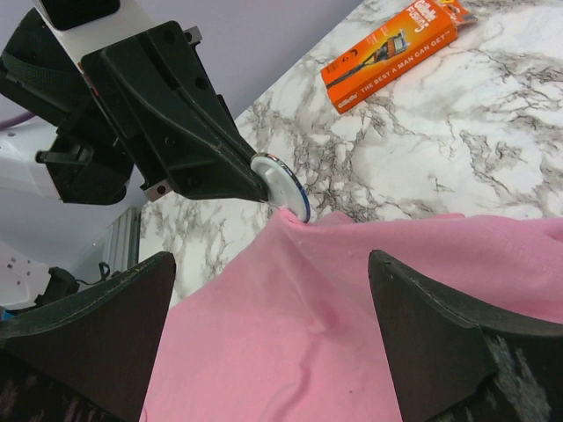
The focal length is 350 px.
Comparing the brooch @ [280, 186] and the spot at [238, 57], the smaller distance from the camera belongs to the brooch @ [280, 186].
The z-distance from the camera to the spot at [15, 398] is 6.3 centimeters.
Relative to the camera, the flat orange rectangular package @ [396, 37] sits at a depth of 47.5 centimeters.
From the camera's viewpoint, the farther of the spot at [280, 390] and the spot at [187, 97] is the spot at [280, 390].
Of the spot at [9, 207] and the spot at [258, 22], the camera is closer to the spot at [258, 22].
